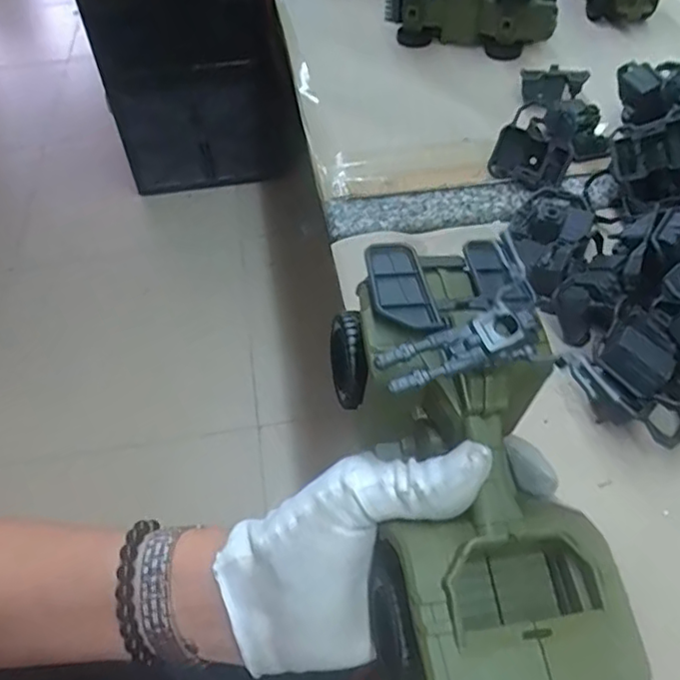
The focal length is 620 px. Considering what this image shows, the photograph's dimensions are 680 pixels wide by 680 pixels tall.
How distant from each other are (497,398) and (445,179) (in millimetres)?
420

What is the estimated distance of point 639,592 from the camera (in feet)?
1.154

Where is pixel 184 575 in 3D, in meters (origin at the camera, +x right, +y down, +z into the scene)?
(-0.068, 0.103, 0.269)

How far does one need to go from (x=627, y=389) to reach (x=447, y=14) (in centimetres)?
57.5

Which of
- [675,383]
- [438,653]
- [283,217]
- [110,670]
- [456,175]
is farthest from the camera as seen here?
[283,217]

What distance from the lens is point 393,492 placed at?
0.761ft

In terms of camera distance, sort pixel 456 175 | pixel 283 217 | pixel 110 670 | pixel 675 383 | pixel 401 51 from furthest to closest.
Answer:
pixel 283 217
pixel 401 51
pixel 456 175
pixel 675 383
pixel 110 670

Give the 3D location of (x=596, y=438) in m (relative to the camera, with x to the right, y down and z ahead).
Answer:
(0.175, 0.067, 0.421)

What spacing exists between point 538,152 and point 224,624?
1.653ft

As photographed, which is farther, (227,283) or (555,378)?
(227,283)

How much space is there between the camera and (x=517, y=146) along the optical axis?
1.914 feet

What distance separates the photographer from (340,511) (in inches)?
9.40

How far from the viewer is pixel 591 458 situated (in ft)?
1.345

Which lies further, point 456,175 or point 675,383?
point 456,175

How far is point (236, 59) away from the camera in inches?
61.25

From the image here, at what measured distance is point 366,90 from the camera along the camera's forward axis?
0.807 m

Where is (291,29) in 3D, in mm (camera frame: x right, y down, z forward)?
(-67, -423, 833)

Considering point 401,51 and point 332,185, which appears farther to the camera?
point 401,51

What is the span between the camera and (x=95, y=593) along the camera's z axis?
272 millimetres

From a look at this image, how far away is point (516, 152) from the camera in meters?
0.586

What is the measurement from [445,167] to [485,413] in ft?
1.461

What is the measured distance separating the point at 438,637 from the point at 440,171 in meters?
0.503
